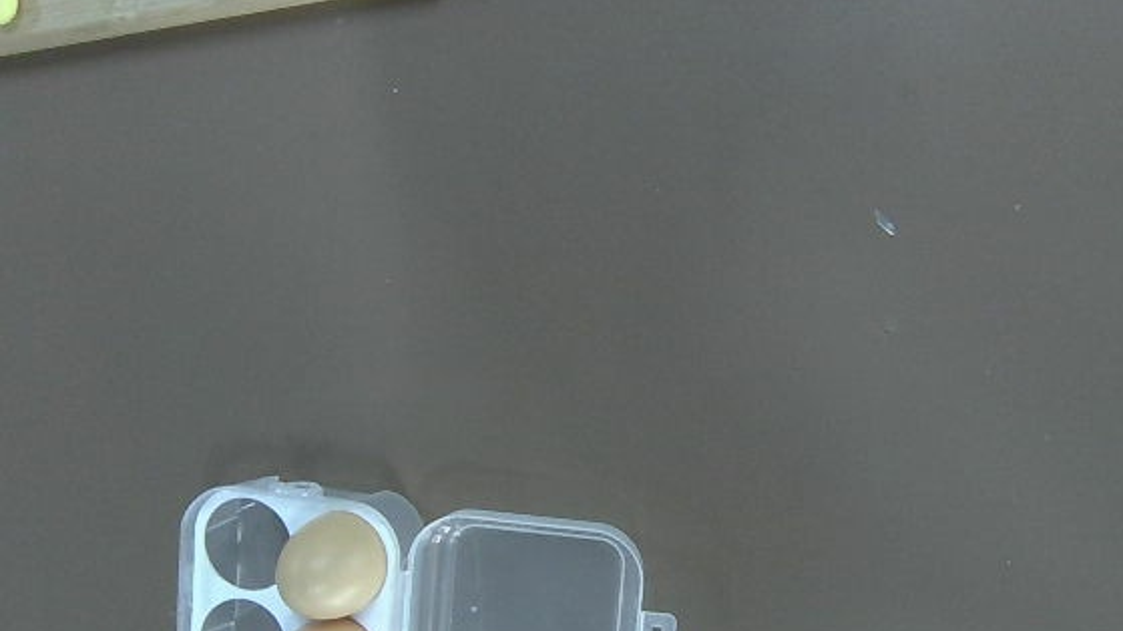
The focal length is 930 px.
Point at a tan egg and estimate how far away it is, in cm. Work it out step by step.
Position in the image: (332, 565)
Edges: (298, 533), (368, 603)
Span in the image = √((368 − 298)² + (603 − 533)²) = 99 px
Physical span ≈ 4.1 cm
Depth = focal length × physical span ÷ span in the image = 930 × 4.1 ÷ 99 = 38.5 cm
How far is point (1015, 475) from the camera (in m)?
0.39
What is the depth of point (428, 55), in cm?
40.5
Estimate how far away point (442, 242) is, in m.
0.41
